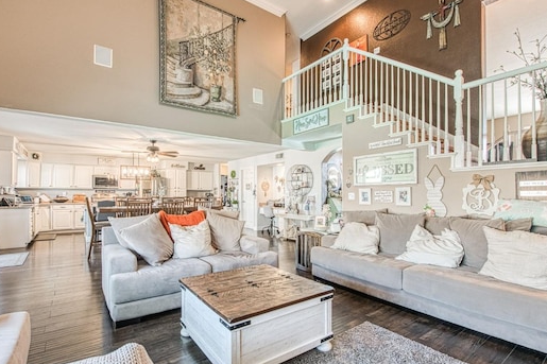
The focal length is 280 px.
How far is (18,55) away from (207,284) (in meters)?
3.72

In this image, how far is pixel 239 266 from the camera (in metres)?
3.15

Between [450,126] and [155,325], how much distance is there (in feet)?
16.4

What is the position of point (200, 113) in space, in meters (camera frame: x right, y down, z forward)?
(-1.30, -1.20, 4.90)

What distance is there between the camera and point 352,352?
6.77ft

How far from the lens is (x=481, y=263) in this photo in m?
2.82

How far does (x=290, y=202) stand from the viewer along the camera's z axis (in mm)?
7091

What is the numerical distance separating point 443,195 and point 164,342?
11.3ft

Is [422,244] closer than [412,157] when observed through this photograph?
Yes

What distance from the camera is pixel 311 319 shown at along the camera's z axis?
80.1 inches

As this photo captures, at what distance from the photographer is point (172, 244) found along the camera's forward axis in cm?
314

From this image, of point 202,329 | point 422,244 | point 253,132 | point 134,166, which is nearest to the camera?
point 202,329

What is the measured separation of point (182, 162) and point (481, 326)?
9292 mm

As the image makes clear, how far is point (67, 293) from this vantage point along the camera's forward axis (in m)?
3.11

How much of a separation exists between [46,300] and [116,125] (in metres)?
2.50

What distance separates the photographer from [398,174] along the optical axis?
13.0 ft

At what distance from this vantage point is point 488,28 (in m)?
4.89

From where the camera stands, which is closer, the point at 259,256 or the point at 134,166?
the point at 259,256

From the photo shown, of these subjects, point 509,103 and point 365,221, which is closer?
point 365,221

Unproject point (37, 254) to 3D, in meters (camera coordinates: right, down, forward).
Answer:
(-4.38, 1.34, 4.92)

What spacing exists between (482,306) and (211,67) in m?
4.91

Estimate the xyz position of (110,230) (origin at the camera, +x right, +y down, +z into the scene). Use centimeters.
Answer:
(-193, 58, 320)

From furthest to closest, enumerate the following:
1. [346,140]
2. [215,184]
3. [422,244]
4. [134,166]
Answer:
[215,184], [134,166], [346,140], [422,244]
